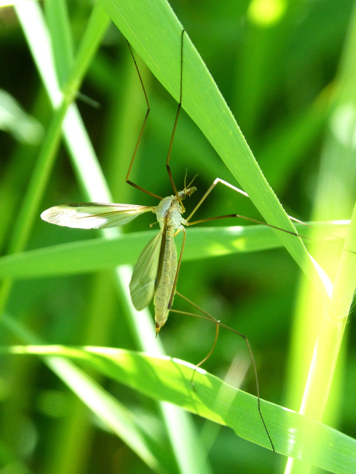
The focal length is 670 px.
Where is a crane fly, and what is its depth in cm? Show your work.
Pixel: (160, 246)
Opposite edges: (129, 47), (271, 445)
Size in pixels = √((271 − 129)² + (445 − 47)²) = 423 px
True size ≈ 7.0 cm
Depth = focal length × true size / size in pixels = 670 × 7.0 / 423 = 11.1 cm
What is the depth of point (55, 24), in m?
0.10
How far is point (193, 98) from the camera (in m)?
0.08
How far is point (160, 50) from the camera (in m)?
0.08
